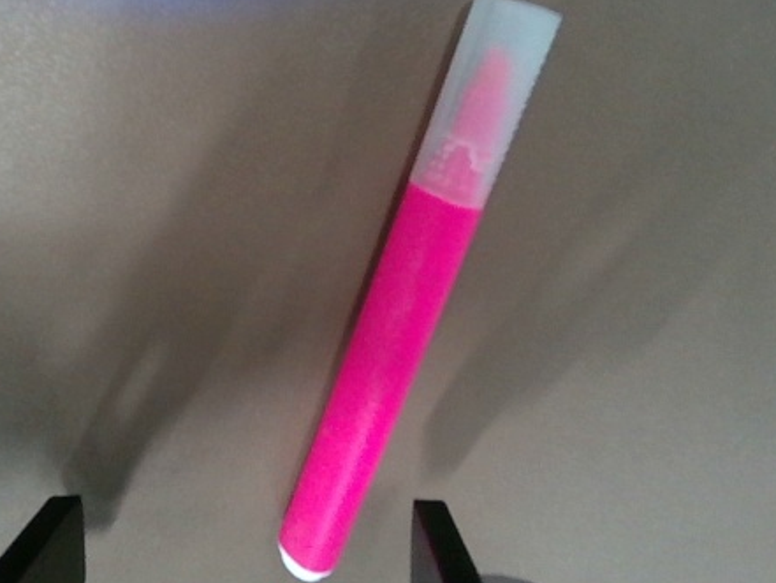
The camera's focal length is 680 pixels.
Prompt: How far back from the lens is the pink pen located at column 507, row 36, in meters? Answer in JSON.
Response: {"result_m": 0.117}

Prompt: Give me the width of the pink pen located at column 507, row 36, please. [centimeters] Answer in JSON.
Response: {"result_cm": 1.5}

